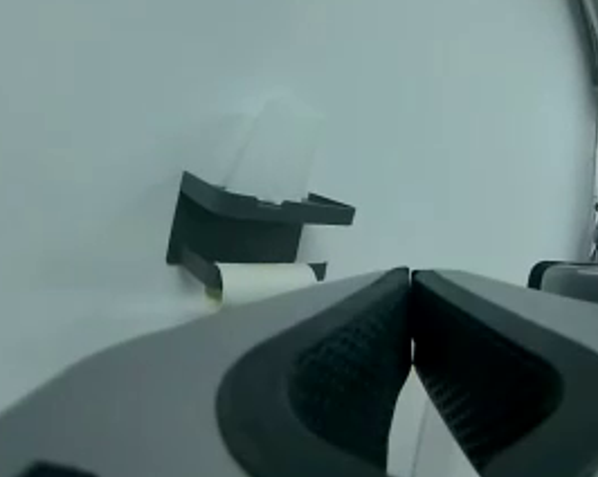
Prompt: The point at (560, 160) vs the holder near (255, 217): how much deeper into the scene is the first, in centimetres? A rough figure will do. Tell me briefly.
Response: The range offset of the point at (560, 160) beyond the holder near (255, 217) is 121 cm.

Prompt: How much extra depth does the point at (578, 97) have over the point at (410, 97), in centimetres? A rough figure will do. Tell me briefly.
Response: The front-to-back separation from the point at (410, 97) back to the point at (578, 97) is 119 cm.

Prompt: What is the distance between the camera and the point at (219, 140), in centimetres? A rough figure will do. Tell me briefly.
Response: Relative to the camera, the point at (219, 140) sits at a depth of 37 cm.

